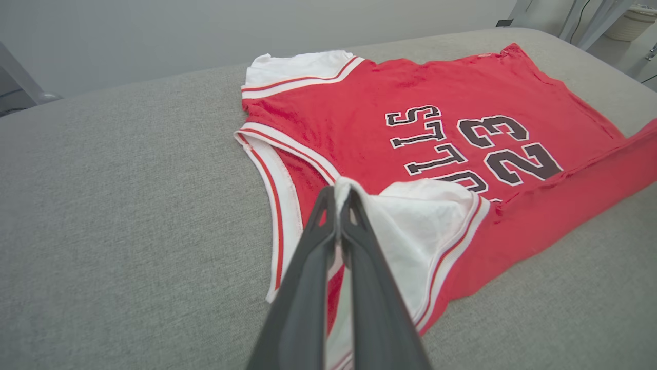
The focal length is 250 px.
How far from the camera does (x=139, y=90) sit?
30.5 centimetres

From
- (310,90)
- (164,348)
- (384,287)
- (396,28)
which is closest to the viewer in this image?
(384,287)

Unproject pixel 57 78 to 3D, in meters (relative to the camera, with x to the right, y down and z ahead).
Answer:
(-0.535, -0.191, 0.464)

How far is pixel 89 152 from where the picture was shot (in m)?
0.229

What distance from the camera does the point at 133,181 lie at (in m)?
0.211

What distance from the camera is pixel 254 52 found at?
1.824 ft

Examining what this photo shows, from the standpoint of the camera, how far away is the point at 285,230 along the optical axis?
19.1 centimetres

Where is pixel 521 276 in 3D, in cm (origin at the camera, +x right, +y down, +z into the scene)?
(14.9, 7.9, 18.8)

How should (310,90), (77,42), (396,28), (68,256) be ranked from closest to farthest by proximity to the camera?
1. (68,256)
2. (310,90)
3. (77,42)
4. (396,28)

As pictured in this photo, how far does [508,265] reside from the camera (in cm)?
19.1

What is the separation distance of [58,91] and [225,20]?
1.222 ft

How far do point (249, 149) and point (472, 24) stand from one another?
0.803 metres

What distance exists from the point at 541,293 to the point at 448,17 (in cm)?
72.7

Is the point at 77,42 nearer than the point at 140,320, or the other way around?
the point at 140,320

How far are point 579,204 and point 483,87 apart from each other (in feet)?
0.580

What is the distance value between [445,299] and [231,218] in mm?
167

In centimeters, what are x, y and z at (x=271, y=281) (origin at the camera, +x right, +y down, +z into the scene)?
(-3.9, 7.3, 17.1)

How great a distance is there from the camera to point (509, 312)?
0.174 meters

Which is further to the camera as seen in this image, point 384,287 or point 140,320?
point 140,320

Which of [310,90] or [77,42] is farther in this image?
[77,42]

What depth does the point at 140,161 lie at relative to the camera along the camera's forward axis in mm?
225

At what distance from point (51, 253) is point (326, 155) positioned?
0.736 ft

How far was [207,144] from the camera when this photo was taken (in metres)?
0.241
